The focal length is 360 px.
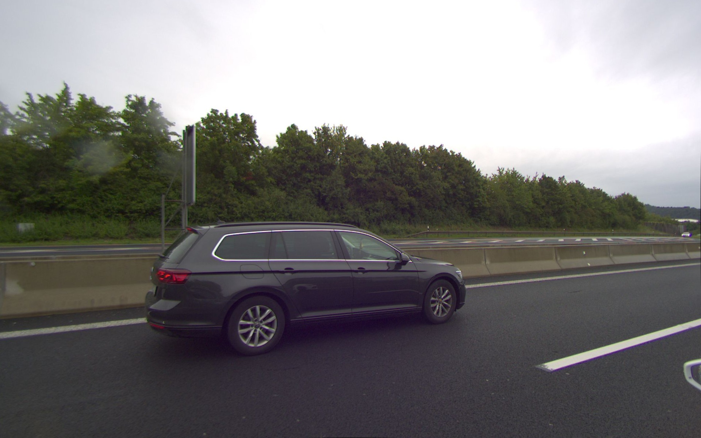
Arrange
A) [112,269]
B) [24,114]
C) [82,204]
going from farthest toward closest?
[24,114] → [82,204] → [112,269]

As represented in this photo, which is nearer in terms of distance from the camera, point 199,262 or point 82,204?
point 199,262

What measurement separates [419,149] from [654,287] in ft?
153

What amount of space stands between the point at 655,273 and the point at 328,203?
31395 millimetres

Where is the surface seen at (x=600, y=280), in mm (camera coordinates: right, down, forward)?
(6616, 1504, 9624)

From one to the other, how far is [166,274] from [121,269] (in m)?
0.40

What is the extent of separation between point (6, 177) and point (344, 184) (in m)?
33.3

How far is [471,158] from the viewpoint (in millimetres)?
60716

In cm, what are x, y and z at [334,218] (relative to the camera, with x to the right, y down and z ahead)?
(-209, -29, 4040)

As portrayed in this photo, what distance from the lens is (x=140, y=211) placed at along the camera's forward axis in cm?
2976

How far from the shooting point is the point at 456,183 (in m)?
53.8

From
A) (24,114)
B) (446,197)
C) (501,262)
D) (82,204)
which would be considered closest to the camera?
(501,262)

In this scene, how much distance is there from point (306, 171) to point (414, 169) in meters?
16.0

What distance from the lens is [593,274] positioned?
34.5 ft

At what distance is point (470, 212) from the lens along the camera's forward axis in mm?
57697

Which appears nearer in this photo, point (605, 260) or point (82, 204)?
point (605, 260)

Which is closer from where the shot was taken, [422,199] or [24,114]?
[24,114]

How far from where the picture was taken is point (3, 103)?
83.2 feet

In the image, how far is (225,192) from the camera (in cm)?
3394

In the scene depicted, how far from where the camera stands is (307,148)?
1615 inches

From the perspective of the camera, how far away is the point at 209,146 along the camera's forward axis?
34.6 metres

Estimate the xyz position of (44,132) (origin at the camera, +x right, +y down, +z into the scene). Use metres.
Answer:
(-25.50, -7.06, 29.71)

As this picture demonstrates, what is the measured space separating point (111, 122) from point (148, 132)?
3.61 meters
